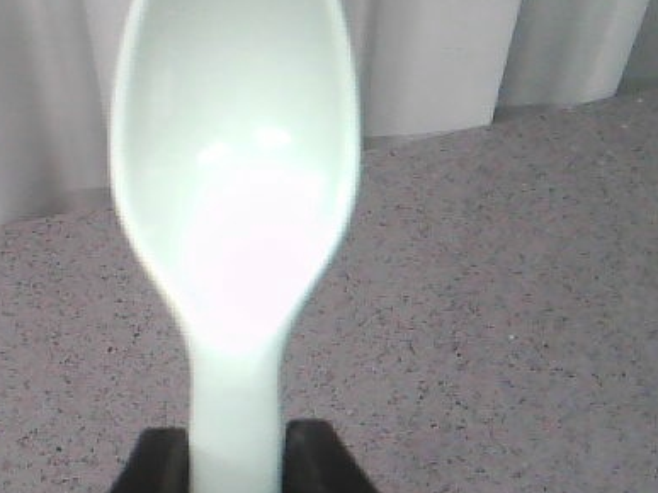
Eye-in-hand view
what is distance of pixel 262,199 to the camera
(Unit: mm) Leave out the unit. 148
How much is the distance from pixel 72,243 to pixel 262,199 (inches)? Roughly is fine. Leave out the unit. 19
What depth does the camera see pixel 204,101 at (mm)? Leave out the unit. 153
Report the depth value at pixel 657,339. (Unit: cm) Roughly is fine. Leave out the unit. 56
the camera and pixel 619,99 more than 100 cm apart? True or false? False.
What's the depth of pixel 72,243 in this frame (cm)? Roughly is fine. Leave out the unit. 60
